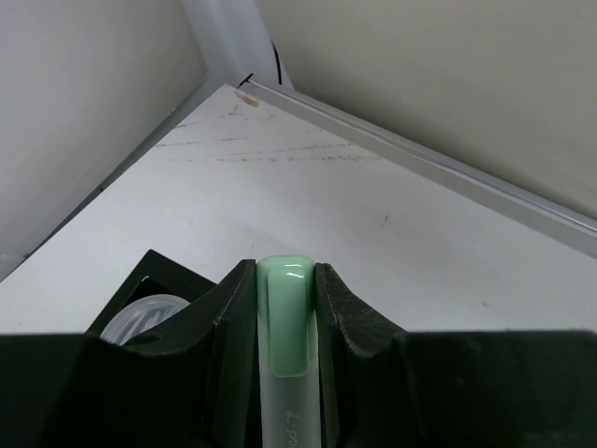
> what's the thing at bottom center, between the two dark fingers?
It's a marker or highlighter with a pale green cap.
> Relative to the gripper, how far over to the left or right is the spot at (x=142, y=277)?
Left: 3.4 inches
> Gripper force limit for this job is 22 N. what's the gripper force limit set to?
The gripper force limit is 22 N.
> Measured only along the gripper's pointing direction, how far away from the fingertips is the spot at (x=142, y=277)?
1.2 inches
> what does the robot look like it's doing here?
gripping a capped marker
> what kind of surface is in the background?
scuffed white tabletop
